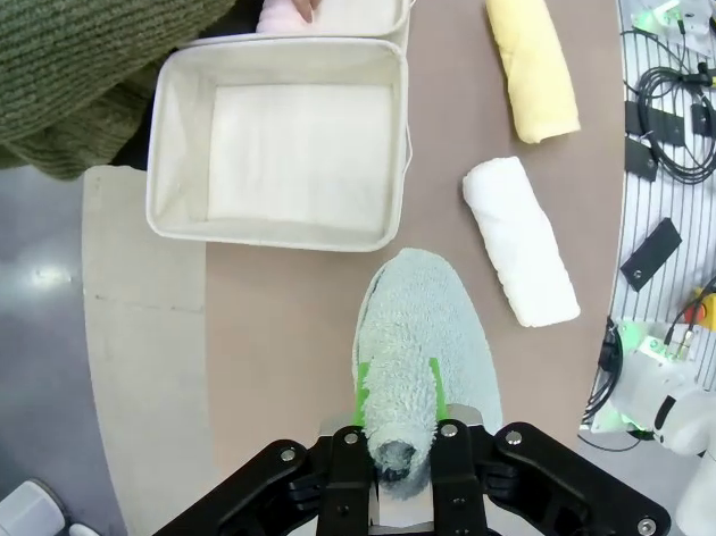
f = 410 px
The picture puts the spot at pixel column 39, row 404 at a depth of 145 centimetres.
The picture puts the spot at pixel column 546, row 197 at a depth of 55 centimetres.
The picture puts the spot at pixel column 65, row 256 at a depth of 137 centimetres.
The picture puts the spot at pixel column 16, row 308 at a depth of 137 centimetres.
The picture puts the spot at pixel column 501, row 231 at a depth of 46 centimetres.
